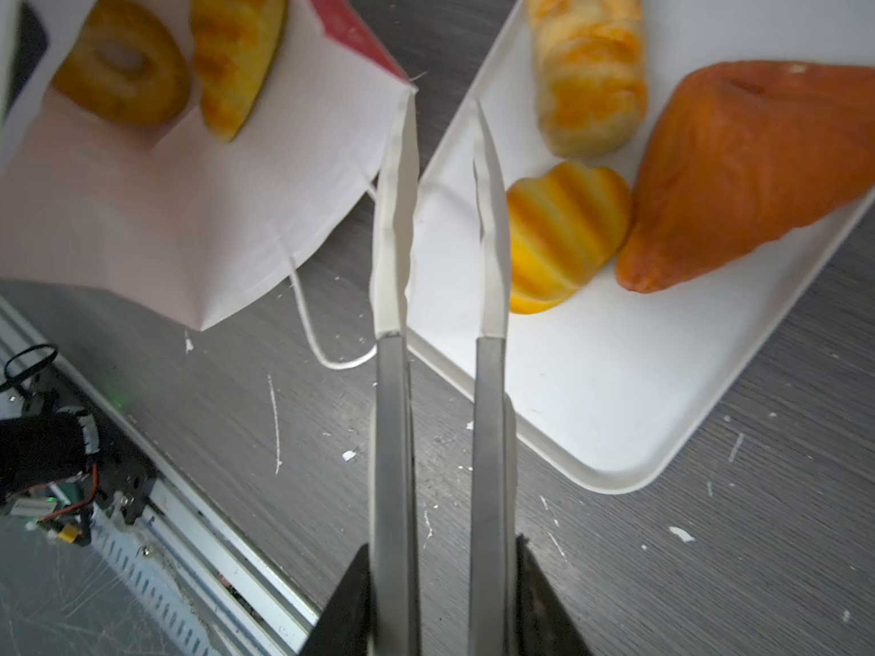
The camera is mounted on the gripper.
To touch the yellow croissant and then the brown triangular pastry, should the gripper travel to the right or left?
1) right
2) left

1) right

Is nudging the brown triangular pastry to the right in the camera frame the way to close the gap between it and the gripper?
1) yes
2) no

2) no

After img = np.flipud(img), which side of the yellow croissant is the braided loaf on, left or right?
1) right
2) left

1) right

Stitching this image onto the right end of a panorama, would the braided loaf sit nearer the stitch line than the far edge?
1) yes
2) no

2) no

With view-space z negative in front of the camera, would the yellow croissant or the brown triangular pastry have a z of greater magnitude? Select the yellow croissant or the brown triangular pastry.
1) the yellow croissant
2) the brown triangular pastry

1) the yellow croissant

